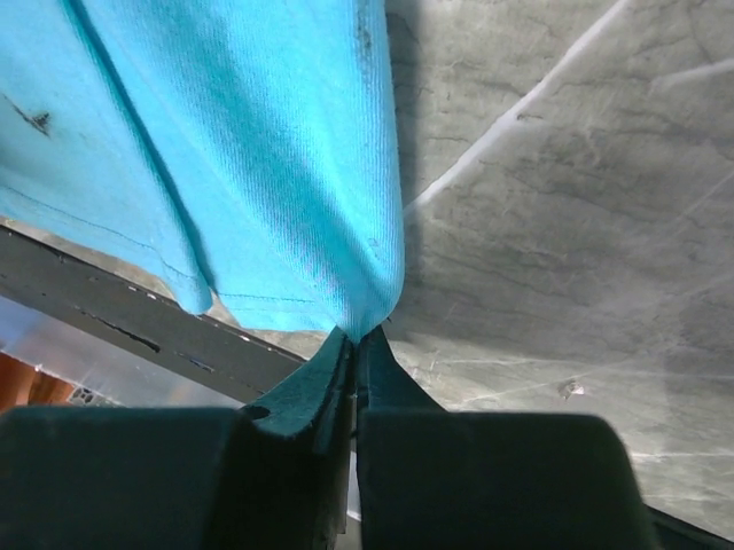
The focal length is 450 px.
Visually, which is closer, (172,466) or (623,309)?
(172,466)

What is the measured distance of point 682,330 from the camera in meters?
0.101

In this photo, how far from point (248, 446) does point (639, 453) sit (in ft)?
0.547

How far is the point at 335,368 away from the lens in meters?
0.099

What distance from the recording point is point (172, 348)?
26.9 centimetres

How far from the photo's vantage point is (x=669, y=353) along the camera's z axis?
0.360 ft

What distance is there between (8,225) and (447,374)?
9.02 inches

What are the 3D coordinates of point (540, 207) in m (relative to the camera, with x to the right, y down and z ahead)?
(0.033, -0.013, 0.090)

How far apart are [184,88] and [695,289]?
0.111 metres

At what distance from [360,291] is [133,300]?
0.170 meters

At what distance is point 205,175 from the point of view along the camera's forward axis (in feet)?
0.380

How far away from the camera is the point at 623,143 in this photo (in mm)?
73

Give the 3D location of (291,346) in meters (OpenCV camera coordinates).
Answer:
(-0.038, 0.034, 0.205)

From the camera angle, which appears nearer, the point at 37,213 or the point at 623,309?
the point at 623,309

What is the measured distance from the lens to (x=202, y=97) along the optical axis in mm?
89

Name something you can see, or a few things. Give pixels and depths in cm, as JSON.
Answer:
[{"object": "teal cloth", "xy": [254, 160], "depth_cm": 9.8}]

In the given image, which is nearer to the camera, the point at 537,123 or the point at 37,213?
the point at 537,123

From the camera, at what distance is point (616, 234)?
3.46 inches
